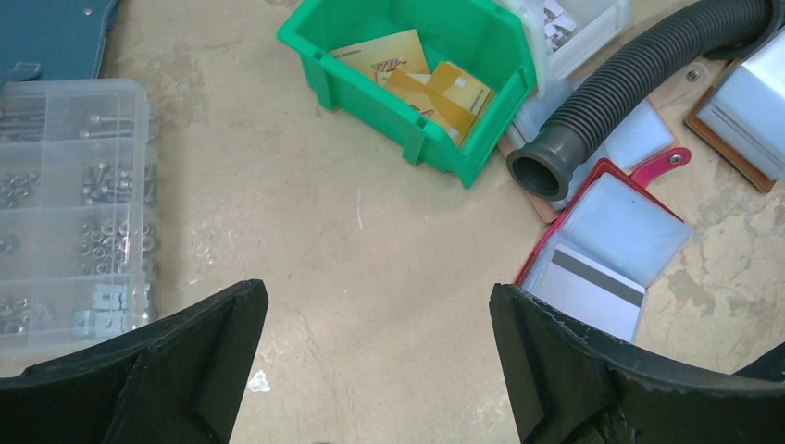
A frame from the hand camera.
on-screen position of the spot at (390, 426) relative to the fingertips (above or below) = below
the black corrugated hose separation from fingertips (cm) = 39.6
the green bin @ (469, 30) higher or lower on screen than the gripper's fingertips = higher
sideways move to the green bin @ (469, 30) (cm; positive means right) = 6.8
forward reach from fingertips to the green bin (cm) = 26.3
